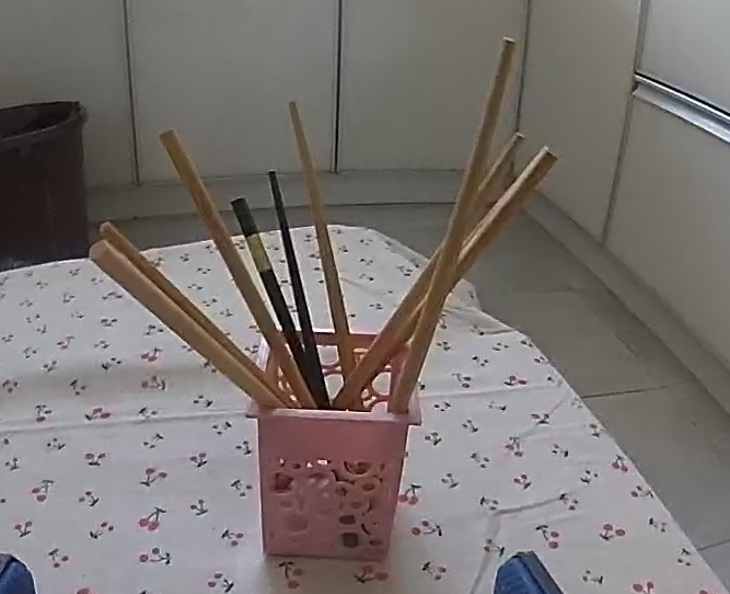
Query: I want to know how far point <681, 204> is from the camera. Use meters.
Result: 0.960 m.
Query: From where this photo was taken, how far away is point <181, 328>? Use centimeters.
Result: 24.2 cm.
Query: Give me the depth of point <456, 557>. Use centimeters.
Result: 35.0 cm.
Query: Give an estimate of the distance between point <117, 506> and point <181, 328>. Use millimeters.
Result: 176 mm.
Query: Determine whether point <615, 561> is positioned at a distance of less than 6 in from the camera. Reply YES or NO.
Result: NO.
